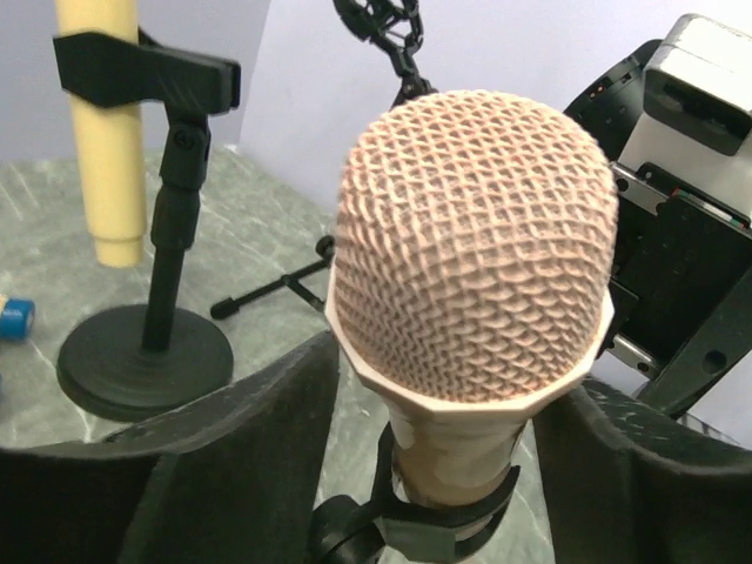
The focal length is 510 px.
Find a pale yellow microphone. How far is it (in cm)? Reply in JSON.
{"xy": [470, 310], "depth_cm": 6.8}
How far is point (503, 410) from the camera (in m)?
0.077
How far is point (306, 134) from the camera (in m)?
0.703
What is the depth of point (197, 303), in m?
0.437
